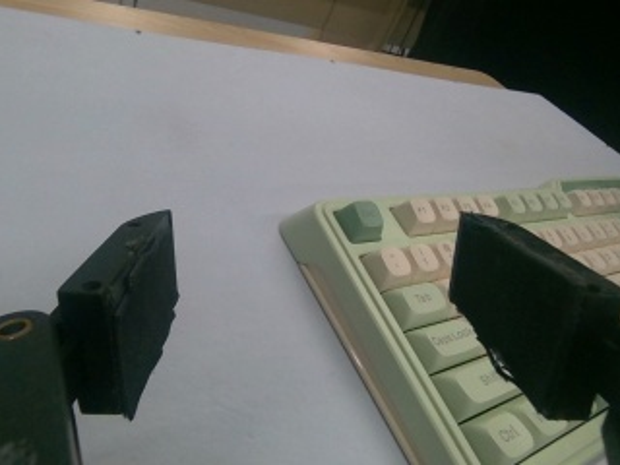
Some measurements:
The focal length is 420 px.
Comparing the spot at pixel (529, 291) with the spot at pixel (124, 74), the nearer to the camera is the spot at pixel (529, 291).
Measured from the camera, the spot at pixel (500, 192) is 27.7 cm away.
From where the picture was taken, the spot at pixel (361, 66) is about 46.3 cm away.
Looking through the camera, the spot at pixel (221, 415) is about 14.6 cm away.
